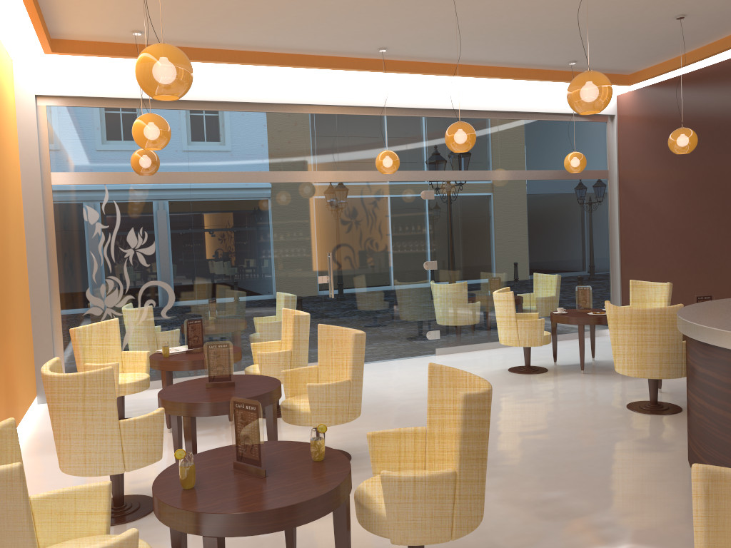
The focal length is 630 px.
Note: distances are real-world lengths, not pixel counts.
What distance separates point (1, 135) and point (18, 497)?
16.7ft

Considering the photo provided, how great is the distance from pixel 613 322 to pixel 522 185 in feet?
13.4

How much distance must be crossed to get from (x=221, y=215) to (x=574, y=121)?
5619 millimetres

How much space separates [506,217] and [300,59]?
12.5 feet

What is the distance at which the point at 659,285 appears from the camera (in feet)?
26.6

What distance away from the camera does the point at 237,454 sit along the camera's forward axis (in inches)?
113

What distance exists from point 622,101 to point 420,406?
250 inches

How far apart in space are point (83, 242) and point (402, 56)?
14.8ft

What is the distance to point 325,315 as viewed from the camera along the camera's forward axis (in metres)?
8.49

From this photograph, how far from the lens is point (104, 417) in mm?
3754

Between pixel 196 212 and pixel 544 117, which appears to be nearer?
pixel 196 212

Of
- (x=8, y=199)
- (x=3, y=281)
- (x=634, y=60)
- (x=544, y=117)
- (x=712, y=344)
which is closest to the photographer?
(x=712, y=344)

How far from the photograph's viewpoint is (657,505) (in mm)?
3855

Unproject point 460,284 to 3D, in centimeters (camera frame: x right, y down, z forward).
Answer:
(139, 15, 921)

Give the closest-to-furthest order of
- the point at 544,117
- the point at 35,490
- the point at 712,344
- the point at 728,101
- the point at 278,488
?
the point at 278,488 → the point at 712,344 → the point at 35,490 → the point at 728,101 → the point at 544,117

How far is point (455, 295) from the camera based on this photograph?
9.18 m

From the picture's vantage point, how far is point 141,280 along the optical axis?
7.65 meters

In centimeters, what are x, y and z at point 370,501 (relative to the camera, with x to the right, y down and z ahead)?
(2, 107, 297)

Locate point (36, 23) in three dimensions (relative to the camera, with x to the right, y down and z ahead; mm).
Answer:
(-3069, -2337, 5897)

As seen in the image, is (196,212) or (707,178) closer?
(196,212)

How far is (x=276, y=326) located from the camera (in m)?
8.26

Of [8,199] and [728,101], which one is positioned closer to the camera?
[8,199]

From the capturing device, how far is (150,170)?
6.68m
